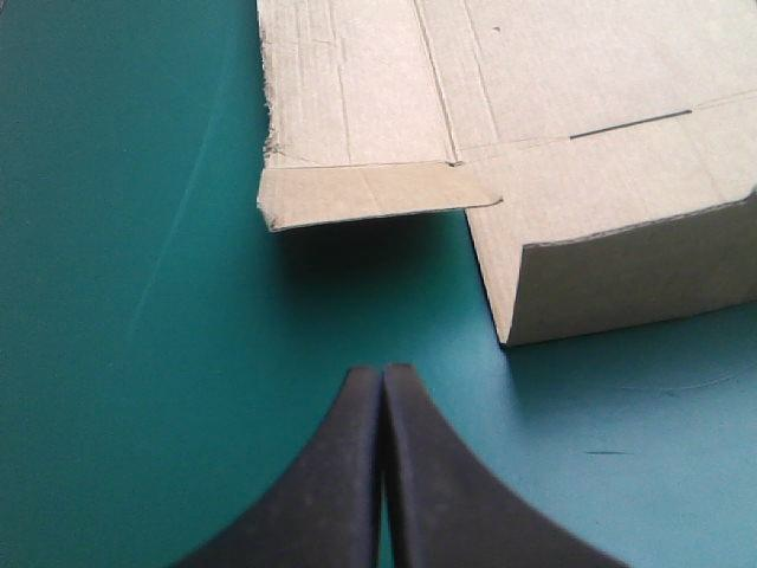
Compared with the jaws, the slit at (687, 111) is off to the right.
The up/down move of the end effector in its own frame that lines it up with the slit at (687, 111) is 1.4in up.
Projected onto the approach axis, the distance from the fingertips to the slit at (687, 111) comes to 7.7in.
